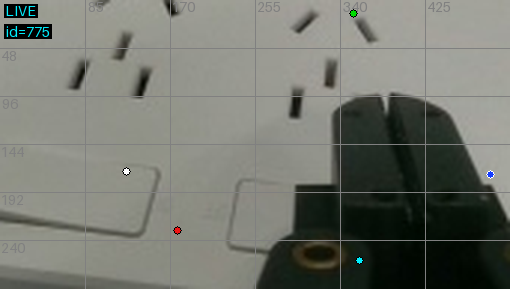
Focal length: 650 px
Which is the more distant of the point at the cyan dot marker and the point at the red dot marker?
The point at the red dot marker.
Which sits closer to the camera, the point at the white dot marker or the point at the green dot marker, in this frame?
The point at the white dot marker.
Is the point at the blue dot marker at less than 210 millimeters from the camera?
Yep.
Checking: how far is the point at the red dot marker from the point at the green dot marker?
65 millimeters.
